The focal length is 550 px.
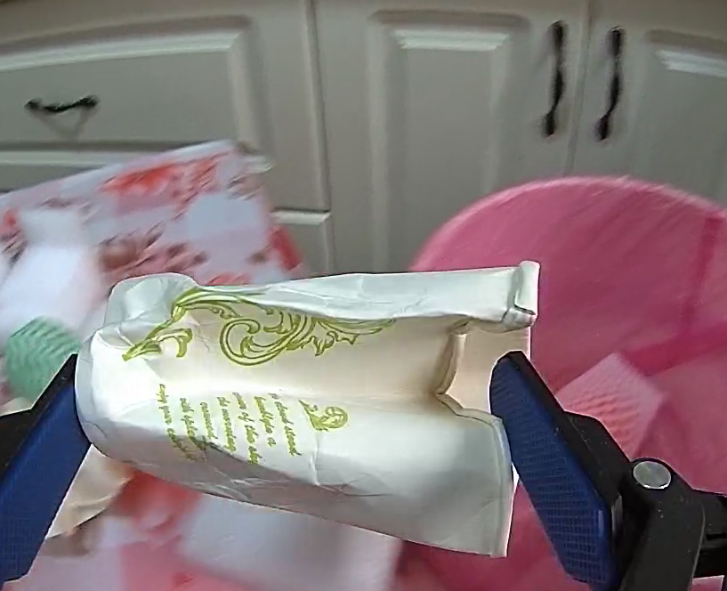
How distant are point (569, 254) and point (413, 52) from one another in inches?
12.60

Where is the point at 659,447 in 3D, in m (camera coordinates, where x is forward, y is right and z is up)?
(0.344, 0.214, -0.114)

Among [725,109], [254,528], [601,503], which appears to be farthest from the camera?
[725,109]

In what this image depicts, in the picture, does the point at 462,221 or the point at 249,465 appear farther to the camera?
the point at 462,221

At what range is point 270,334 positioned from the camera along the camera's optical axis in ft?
0.34

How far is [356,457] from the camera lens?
0.341 ft

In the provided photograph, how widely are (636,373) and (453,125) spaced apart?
0.35 meters

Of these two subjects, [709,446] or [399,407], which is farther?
[709,446]

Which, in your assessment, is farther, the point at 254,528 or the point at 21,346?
the point at 21,346

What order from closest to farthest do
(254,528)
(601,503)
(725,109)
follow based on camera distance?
(601,503)
(254,528)
(725,109)

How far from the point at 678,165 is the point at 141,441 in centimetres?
66.0

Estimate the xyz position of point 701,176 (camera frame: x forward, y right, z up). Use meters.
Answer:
(0.574, 0.422, 0.128)

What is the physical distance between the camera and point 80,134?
2.208ft

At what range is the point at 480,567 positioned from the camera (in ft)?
0.62

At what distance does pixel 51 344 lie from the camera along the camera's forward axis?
24.6cm

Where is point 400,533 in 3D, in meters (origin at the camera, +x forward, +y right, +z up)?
(0.114, 0.009, -0.053)

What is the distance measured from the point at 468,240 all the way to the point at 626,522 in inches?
8.69

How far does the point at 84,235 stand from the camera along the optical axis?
1.056ft

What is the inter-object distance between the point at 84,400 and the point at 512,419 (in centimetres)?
8.4

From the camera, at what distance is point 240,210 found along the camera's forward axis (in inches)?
16.19

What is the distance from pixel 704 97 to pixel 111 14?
2.310 ft

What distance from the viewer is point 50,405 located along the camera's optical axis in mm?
88

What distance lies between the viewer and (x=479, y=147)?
605mm
